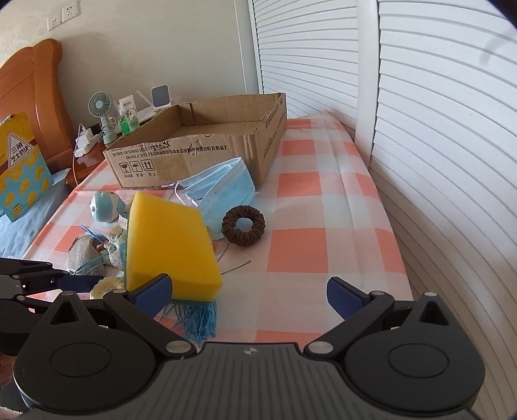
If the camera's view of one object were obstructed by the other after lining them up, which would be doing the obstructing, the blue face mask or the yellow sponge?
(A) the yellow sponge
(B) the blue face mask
A
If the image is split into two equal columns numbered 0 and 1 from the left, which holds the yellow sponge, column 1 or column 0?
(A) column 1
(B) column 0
B
